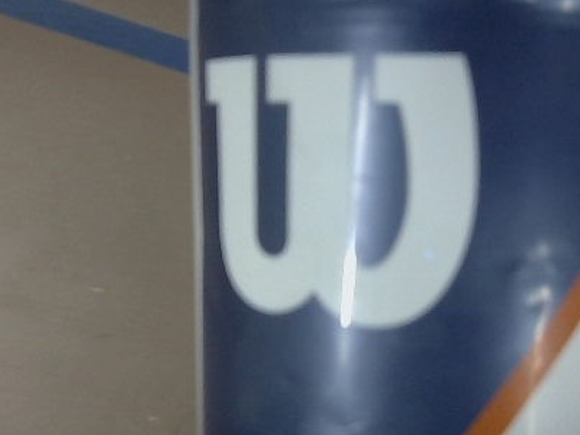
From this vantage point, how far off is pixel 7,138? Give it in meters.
about 0.210m
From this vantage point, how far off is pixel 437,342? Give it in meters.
about 0.076m
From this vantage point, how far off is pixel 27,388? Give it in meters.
about 0.218m
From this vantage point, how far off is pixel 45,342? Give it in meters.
about 0.216m
